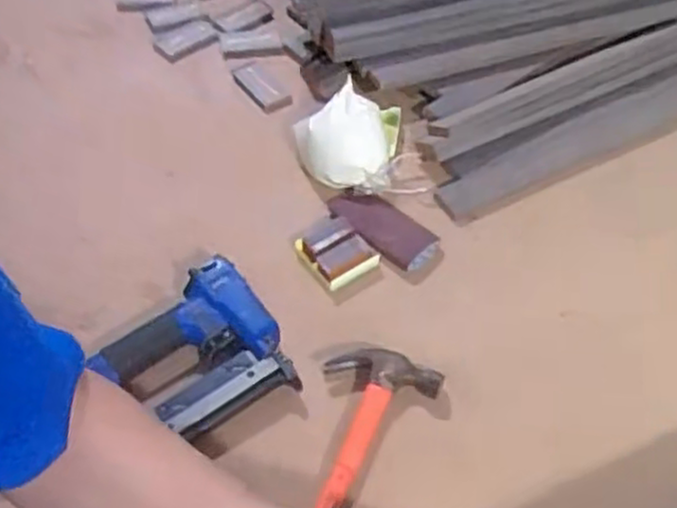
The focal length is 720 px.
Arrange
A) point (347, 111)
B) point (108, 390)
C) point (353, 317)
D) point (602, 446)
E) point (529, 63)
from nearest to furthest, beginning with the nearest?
point (108, 390) < point (602, 446) < point (353, 317) < point (347, 111) < point (529, 63)

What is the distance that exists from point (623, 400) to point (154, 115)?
61.3 centimetres

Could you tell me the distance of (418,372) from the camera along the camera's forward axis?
0.645 meters

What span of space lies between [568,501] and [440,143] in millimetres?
397

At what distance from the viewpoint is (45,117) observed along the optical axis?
0.868 m

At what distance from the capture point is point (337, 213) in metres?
0.760

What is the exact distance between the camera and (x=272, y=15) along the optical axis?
962 mm

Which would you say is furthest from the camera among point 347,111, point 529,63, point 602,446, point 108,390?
point 529,63

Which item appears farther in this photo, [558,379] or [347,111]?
[347,111]

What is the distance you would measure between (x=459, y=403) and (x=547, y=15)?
535 millimetres

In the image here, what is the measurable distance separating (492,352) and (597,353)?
100 millimetres

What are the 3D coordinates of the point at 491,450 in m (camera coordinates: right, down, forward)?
(0.131, 0.168, 0.617)

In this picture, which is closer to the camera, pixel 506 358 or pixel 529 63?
pixel 506 358

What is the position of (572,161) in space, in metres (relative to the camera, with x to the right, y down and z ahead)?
(0.265, -0.105, 0.819)

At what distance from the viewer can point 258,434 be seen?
0.623m

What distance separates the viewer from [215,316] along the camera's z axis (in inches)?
25.61

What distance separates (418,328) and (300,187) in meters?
0.216

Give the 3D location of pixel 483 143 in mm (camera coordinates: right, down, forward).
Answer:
(161, -123, 802)

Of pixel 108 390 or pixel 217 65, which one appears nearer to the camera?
pixel 108 390

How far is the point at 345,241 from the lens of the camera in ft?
2.387

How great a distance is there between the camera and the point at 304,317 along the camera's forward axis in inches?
27.04

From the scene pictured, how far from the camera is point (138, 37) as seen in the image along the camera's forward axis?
94.7 centimetres

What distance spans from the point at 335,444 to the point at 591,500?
0.212m
